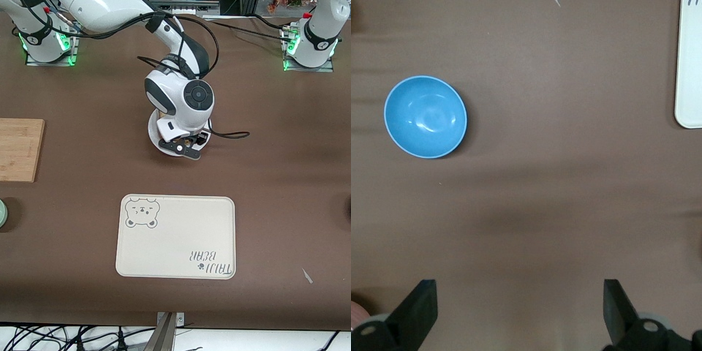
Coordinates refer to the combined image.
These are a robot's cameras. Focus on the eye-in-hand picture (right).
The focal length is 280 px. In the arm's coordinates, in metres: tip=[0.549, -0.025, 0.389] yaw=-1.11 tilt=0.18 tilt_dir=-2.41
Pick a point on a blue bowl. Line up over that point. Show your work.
Blue bowl: at (426, 118)
Going straight down, the gripper lands at: (523, 158)
Gap right in the picture ≈ -0.171 m
Gap up in the picture ≈ 0.081 m
Picture right, in the arm's axes = (cos(yaw), sin(yaw)) = (cos(-1.11), sin(-1.11)) = (0.445, -0.896)
Picture up, in the arm's axes = (-sin(yaw), cos(yaw)) = (0.896, 0.445)
Move = gap right · picture right + gap up · picture up = -0.171 · (0.445, -0.896) + 0.081 · (0.896, 0.445) = (-0.004, 0.189) m
Target = tip + move = (0.549, -0.025) + (-0.004, 0.189) = (0.545, 0.164) m
Distance to move = √((-0.004)² + 0.189²) = 0.189 m
Lined up to begin with (within 0.02 m)? 0.189 ≥ 0.02, so no
